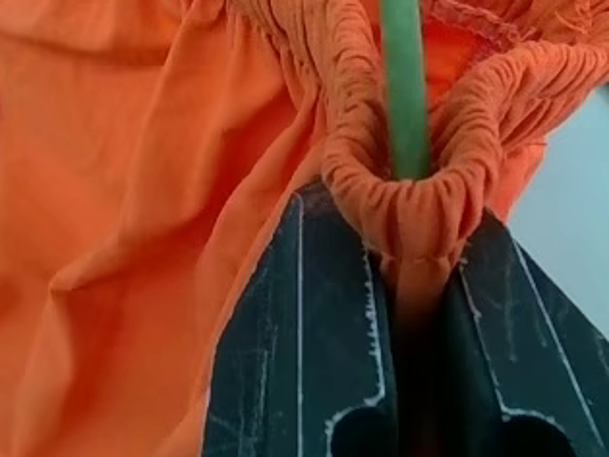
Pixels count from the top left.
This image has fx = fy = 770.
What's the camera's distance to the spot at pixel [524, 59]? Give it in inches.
I'd estimate 3.0 in.
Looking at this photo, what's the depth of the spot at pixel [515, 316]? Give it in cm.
Around 6.7 cm.
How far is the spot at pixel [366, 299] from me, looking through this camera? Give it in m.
0.067 m from the camera.
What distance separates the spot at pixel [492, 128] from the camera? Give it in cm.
It's roughly 7.1 cm from the lens.
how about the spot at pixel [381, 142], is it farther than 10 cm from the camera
No
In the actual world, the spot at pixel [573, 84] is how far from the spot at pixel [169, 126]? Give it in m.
Just about 0.067 m.
